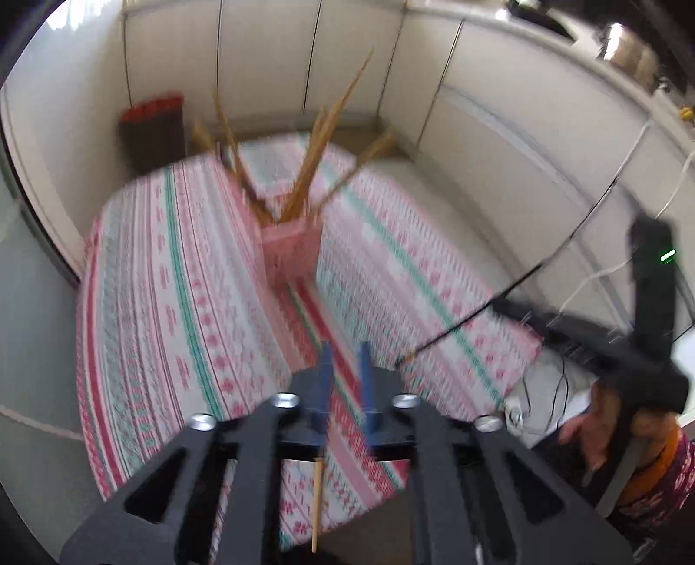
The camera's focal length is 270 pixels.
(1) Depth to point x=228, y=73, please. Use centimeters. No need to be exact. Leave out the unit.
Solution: 77
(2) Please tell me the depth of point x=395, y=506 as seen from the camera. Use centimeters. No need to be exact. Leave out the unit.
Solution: 21
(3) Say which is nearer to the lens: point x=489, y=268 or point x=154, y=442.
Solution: point x=154, y=442
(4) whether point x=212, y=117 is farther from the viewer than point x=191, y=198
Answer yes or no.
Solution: yes
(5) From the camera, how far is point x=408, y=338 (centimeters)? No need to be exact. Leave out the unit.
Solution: 33
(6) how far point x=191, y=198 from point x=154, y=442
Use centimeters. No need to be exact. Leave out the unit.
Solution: 39
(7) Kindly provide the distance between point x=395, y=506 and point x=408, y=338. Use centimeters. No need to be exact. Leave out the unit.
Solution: 21
